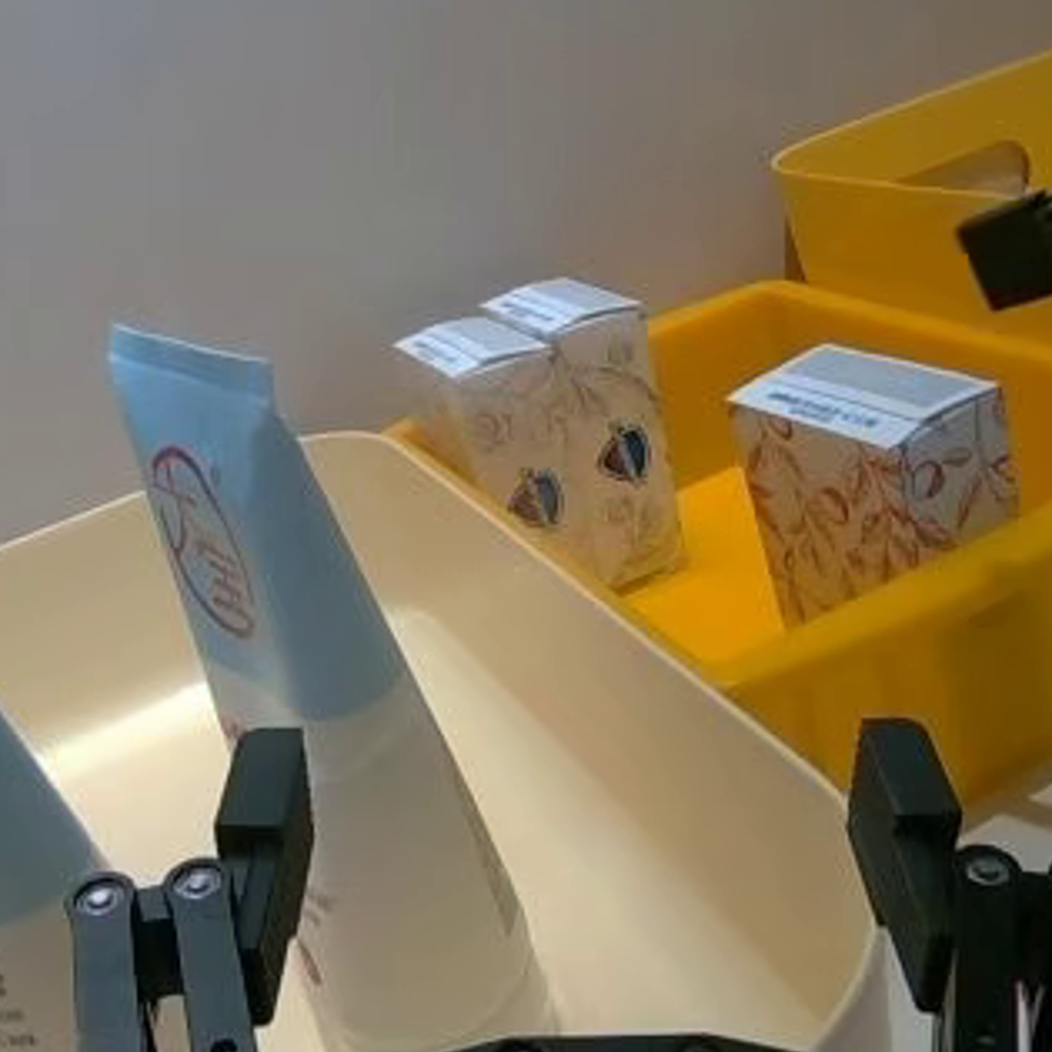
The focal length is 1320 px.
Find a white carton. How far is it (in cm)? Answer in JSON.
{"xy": [880, 469], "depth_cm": 30.1}
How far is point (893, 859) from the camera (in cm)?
16.1
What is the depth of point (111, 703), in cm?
47.5
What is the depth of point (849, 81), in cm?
53.2
